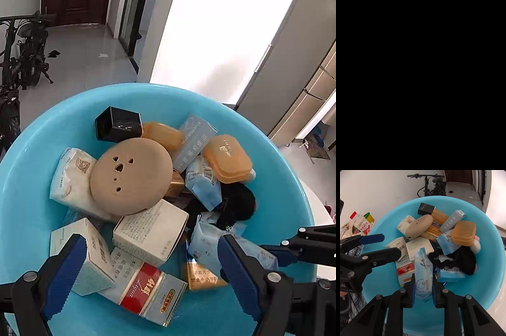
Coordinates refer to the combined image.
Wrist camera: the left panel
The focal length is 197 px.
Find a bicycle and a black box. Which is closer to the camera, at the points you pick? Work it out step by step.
Bicycle: at (18, 63), depth ≈ 82.6 cm
Black box: at (118, 124), depth ≈ 18.4 cm
Compare the depths: 18.4 < 82.6
Closer: black box
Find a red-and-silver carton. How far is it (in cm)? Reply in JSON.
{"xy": [149, 290], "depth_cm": 18.0}
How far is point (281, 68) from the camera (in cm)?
113.1
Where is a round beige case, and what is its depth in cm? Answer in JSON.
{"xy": [131, 177], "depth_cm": 17.4}
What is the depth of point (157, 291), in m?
0.181
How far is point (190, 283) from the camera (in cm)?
19.4
